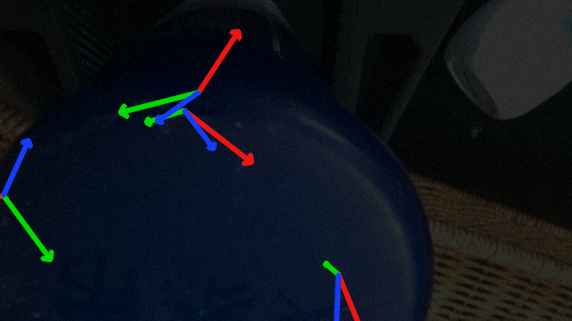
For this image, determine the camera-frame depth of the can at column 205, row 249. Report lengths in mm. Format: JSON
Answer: {"estimate_mm": 57}
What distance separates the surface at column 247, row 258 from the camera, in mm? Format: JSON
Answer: {"estimate_mm": 58}
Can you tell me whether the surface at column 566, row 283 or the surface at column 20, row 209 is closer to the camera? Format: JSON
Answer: {"estimate": "surface at column 20, row 209"}
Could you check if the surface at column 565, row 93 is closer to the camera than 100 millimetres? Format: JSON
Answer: {"estimate": false}
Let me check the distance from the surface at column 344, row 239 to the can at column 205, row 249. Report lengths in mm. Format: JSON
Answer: {"estimate_mm": 16}
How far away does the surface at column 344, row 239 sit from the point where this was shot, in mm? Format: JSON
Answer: {"estimate_mm": 59}
